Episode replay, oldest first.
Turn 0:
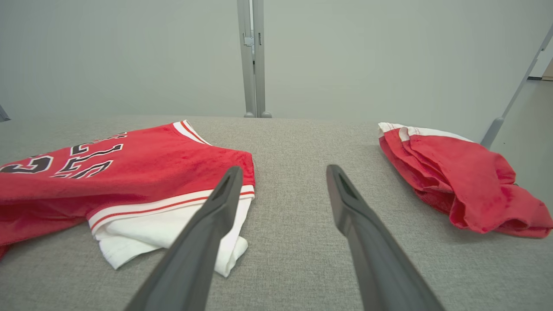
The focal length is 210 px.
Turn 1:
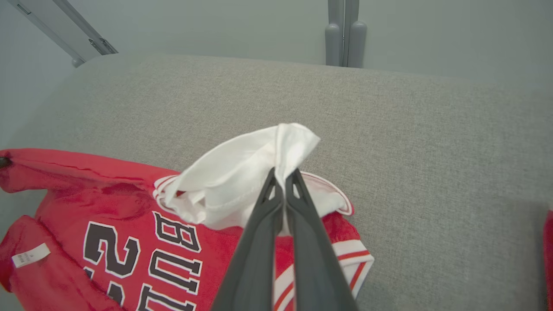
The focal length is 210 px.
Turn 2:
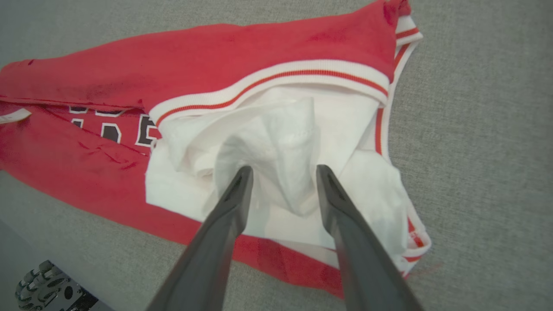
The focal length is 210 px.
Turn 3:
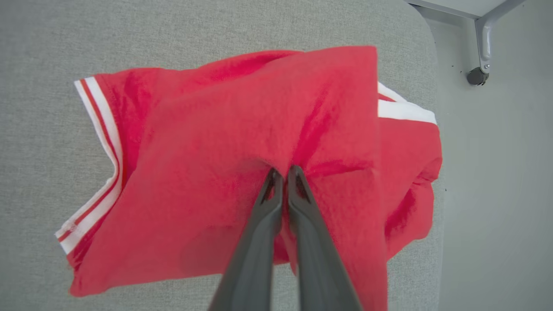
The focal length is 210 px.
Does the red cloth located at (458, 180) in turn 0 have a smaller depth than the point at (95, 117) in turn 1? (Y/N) Y
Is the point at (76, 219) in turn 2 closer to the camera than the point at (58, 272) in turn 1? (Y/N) Y
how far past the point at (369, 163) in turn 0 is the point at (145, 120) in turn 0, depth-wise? 12.4 cm
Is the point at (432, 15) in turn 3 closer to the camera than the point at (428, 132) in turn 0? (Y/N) N
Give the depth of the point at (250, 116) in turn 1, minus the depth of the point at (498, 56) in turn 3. -48.2 cm
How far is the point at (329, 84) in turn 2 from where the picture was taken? 12.9 cm
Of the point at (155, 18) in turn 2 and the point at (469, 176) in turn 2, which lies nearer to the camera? the point at (469, 176) in turn 2
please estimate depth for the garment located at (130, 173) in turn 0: 21.1 cm
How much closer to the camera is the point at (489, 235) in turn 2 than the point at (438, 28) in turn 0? 47.8 cm
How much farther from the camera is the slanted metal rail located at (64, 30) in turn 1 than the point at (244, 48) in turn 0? 15.5 cm
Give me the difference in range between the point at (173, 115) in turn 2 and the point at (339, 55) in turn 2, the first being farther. 2.8 cm
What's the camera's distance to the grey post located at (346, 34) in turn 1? 48.6 cm
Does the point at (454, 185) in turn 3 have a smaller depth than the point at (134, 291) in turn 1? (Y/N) N
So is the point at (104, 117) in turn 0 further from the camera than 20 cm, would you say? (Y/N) Y
